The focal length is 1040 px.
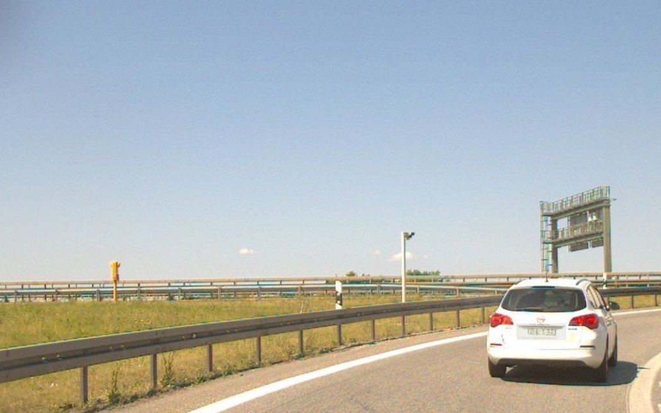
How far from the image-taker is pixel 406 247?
30.3 metres

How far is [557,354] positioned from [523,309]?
801 mm

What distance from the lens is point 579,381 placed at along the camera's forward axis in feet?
50.2

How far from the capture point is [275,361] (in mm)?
17361

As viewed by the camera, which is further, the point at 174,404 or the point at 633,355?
the point at 633,355

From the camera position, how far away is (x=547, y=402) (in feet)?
41.7

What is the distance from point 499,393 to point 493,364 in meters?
1.62

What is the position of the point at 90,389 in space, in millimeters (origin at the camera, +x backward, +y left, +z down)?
(-13333, 3084, 2241)

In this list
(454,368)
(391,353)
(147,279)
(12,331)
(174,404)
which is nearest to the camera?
(174,404)

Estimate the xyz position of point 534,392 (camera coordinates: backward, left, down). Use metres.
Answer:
(-14.07, -2.77, 2.41)

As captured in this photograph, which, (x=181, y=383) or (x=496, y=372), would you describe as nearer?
(x=181, y=383)

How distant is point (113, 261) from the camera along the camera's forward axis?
50.5 meters

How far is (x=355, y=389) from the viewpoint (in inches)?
543

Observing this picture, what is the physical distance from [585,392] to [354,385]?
3.15 m

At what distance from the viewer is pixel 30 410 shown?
1119 centimetres

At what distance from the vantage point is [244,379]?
14.6 meters

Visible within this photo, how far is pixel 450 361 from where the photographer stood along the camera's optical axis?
1798 centimetres

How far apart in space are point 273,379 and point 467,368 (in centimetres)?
370

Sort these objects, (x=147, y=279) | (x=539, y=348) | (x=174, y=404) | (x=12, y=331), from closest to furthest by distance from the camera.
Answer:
(x=174, y=404) → (x=539, y=348) → (x=12, y=331) → (x=147, y=279)

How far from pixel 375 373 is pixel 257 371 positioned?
1778mm

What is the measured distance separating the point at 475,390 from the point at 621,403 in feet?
6.52

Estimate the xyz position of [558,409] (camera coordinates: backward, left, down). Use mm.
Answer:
(-12076, -2669, 2264)

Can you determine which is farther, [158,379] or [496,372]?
[496,372]
